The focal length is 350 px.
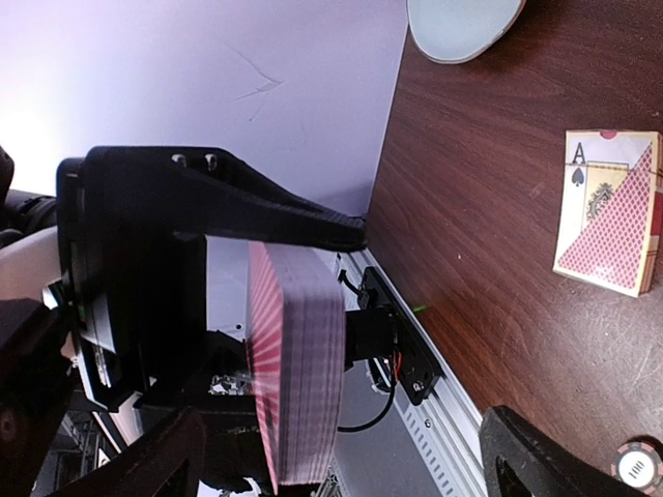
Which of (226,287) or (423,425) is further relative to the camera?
(226,287)

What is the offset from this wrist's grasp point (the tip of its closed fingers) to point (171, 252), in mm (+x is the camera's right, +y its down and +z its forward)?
(-63, -52, 29)

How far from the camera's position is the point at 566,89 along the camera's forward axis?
0.19 metres

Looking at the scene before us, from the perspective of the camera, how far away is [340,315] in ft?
0.23

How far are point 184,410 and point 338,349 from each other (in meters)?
0.06

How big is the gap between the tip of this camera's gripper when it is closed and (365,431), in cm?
49.5

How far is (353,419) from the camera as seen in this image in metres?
0.57

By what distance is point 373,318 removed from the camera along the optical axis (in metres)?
0.41

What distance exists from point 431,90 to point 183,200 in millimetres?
336

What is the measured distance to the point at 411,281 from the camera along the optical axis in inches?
15.85

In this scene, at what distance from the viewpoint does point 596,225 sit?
16.7 cm

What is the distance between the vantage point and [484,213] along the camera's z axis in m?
0.29

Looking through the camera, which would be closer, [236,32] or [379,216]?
[236,32]

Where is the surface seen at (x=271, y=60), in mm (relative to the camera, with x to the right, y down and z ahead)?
(-85, -243, 411)

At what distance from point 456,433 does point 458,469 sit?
0.04 meters

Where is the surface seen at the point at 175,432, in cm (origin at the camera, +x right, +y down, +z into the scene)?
(-4.5, 5.2, 8.1)

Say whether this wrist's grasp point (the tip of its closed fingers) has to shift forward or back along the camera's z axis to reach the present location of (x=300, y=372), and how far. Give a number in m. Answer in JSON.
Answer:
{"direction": "back", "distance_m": 0.021}

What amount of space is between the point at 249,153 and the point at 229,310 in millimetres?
286

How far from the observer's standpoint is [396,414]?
0.43m

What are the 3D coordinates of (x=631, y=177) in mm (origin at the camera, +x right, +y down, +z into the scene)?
(161, -37, 143)

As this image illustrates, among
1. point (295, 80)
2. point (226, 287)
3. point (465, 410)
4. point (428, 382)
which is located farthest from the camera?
point (226, 287)

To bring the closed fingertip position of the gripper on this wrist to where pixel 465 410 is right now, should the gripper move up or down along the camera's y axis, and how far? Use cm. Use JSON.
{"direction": "down", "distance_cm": 10.8}

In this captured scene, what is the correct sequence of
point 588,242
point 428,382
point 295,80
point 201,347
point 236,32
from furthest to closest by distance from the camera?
1. point 295,80
2. point 236,32
3. point 428,382
4. point 588,242
5. point 201,347

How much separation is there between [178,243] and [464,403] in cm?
30.2

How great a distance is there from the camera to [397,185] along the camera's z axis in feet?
1.41

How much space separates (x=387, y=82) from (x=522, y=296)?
0.35m

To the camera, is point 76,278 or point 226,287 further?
point 226,287
